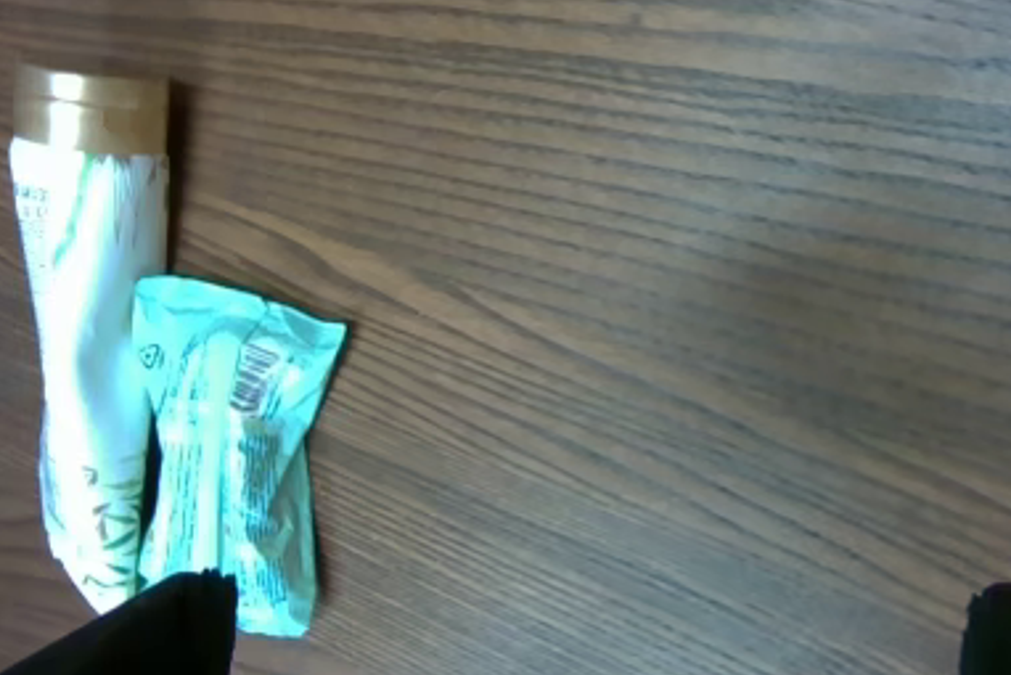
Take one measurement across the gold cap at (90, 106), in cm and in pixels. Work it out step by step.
True size ≈ 2.5 cm
Endpoints: (86, 148), (94, 75)
Apparent size = sqrt((94 - 86)^2 + (148 - 75)^2) = 73 px
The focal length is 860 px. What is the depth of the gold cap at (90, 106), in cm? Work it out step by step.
Depth = focal length * true size / apparent size = 860 * 2.5 / 73 = 29.5 cm
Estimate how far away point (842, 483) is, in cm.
27.1
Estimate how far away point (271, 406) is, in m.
0.306
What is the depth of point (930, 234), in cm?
25.2
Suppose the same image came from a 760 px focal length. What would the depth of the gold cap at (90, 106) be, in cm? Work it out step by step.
Depth = focal length * true size / apparent size = 760 * 2.5 / 73 = 26.0 cm
